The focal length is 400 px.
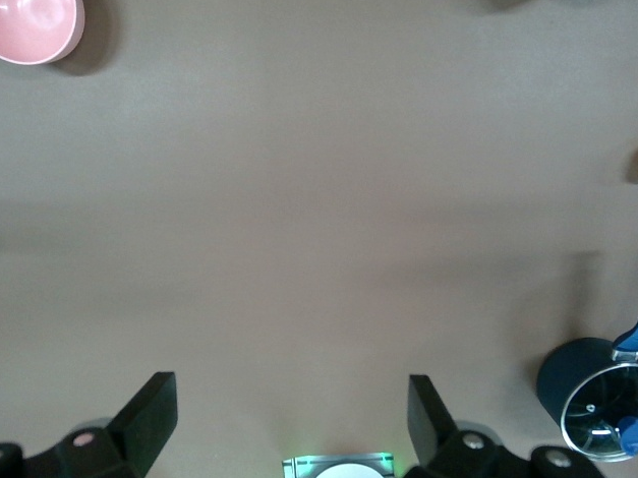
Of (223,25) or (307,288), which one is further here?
(307,288)

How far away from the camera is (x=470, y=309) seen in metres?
0.617

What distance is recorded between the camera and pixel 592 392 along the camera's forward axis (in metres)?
0.602

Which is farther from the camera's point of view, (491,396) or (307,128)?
(491,396)

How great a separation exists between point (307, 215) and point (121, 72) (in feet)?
1.018

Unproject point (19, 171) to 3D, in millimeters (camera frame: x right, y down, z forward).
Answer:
(-420, -95, 551)

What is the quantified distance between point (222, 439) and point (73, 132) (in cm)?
54.6

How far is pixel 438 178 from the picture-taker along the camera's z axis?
559mm

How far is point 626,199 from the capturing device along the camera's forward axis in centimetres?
57.0

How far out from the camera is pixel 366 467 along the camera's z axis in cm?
68.5

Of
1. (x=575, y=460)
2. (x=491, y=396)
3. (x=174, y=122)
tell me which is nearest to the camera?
(x=575, y=460)

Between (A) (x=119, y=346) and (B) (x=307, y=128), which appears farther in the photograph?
(A) (x=119, y=346)

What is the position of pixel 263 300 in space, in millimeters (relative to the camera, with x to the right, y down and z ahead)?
(-87, 95, 610)

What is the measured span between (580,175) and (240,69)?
0.498 m

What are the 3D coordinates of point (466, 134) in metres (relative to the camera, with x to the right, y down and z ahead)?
(0.204, -0.144, 0.542)

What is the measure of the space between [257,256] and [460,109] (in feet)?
1.159

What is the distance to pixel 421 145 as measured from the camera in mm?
546

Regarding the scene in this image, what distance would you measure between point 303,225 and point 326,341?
0.640 ft

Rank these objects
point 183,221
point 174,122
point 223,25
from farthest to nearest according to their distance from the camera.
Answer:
point 183,221, point 174,122, point 223,25

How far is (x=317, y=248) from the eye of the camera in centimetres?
58.7

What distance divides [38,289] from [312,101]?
503 mm

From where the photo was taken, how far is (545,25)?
50.4 centimetres

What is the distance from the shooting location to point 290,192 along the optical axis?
0.563 meters
